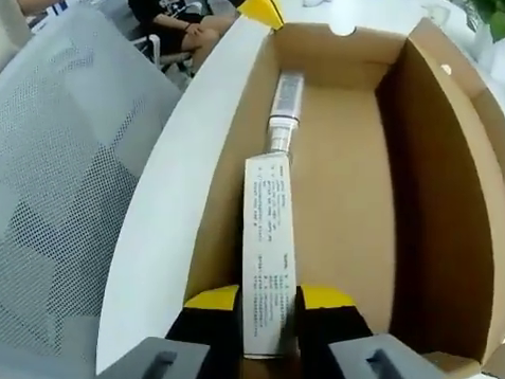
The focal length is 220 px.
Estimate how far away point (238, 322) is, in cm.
8.6
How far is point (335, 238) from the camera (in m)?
0.171
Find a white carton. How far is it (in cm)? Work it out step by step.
Position in the image: (270, 283)
Edges: (242, 255), (293, 255)
Apparent size = 293 − 242 = 51 px
Real size ≈ 2.6 cm
Depth = focal length × real size / apparent size = 220 × 2.6 / 51 = 11.2 cm
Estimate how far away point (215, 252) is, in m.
0.113
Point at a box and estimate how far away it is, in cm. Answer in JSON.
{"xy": [416, 216], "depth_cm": 15.7}
